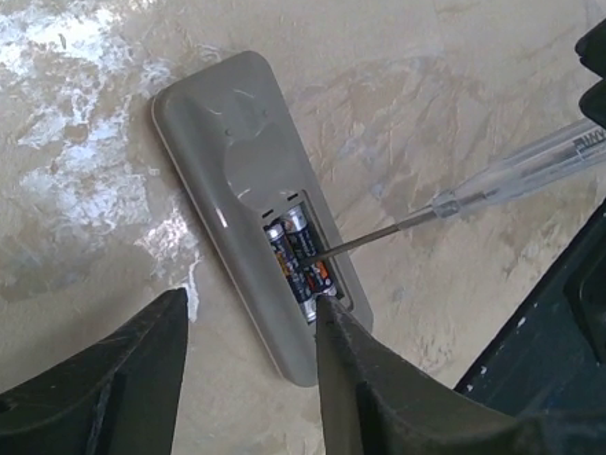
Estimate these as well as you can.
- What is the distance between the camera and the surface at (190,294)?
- About 0.204 meters
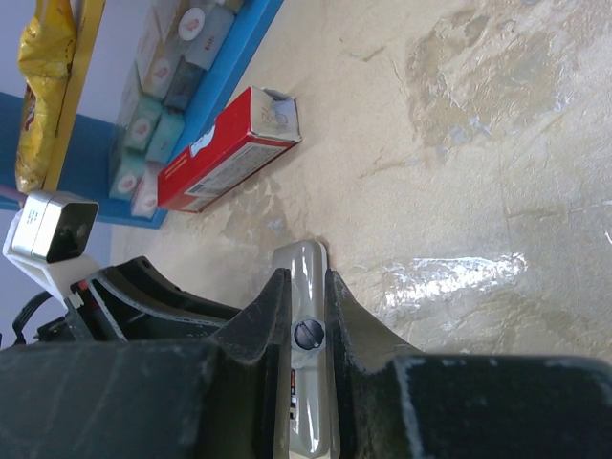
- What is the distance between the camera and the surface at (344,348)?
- About 0.075 meters
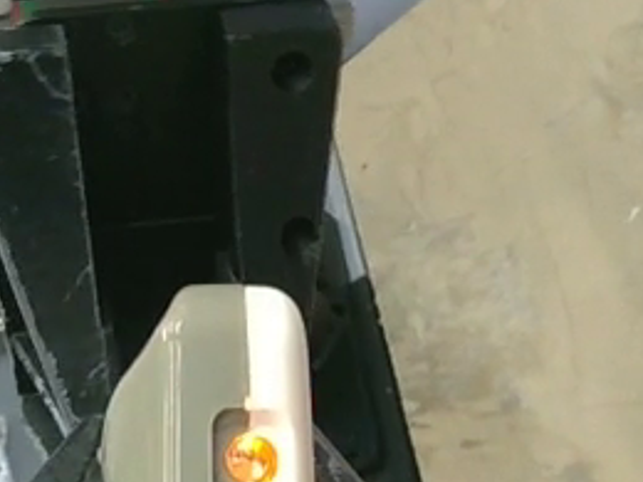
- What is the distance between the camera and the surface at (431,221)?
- About 0.570 meters
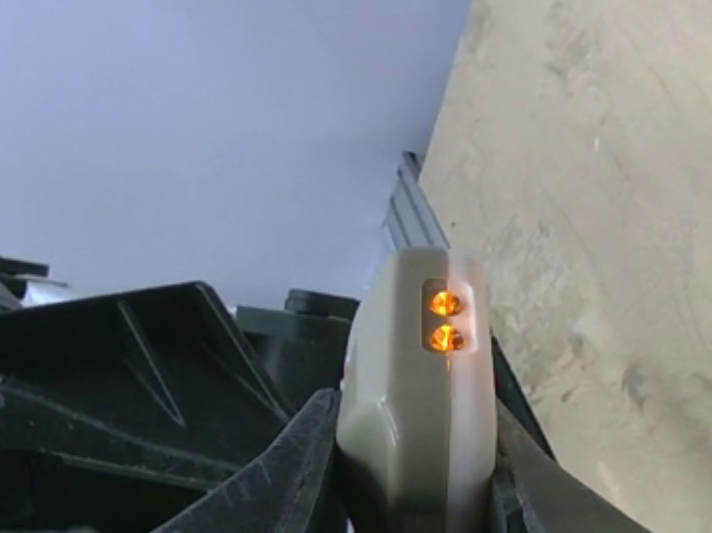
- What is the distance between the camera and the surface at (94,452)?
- About 0.176 meters
